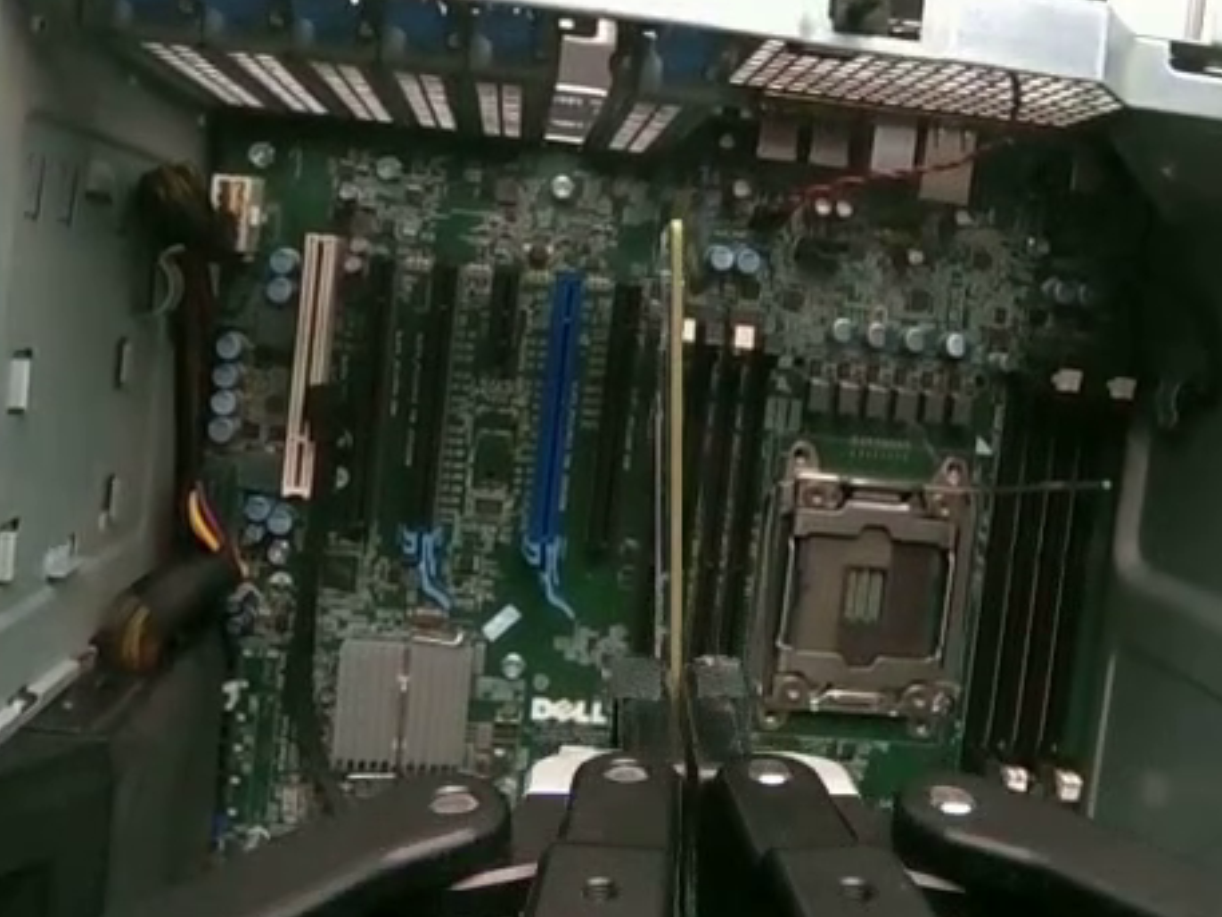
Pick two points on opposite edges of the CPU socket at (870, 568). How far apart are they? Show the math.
True span ~ 8.2 cm
Edge pixels: (853, 713), (881, 482)
Apparent span = sqrt((881 - 853)**2 + (713 - 482)**2) = 233 px
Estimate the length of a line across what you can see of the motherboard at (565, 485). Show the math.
True span ~ 28.7 cm
Edge pixels: (204, 482), (1043, 491)
Apparent span = sqrt((1043 - 204)**2 + (491 - 482)**2) = 839 px
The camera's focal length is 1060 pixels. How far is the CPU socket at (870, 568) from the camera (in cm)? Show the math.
Distance from the camera = focal length * true span / apparent span = 1060 * 8.2 / 233 = 37.3 cm
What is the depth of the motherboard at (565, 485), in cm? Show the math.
Distance from the camera = focal length * true span / apparent span = 1060 * 28.7 / 839 = 36.3 cm
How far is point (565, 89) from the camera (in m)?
0.263
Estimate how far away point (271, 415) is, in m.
0.352
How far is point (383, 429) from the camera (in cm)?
35.2
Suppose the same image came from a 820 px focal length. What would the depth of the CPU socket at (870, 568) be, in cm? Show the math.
Distance from the camera = focal length * true span / apparent span = 820 * 8.2 / 233 = 28.9 cm
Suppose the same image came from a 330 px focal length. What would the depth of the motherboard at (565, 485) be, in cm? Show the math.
Distance from the camera = focal length * true span / apparent span = 330 * 28.7 / 839 = 11.3 cm
